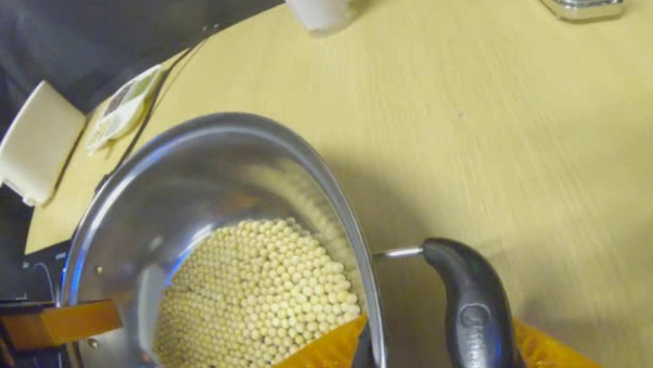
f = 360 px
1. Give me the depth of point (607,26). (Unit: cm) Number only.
20.2
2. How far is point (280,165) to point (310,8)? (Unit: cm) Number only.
24.5
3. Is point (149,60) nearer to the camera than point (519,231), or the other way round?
point (519,231)
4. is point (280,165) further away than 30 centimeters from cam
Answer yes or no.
no
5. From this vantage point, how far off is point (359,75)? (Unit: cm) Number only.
30.1
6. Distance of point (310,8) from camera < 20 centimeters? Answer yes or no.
no
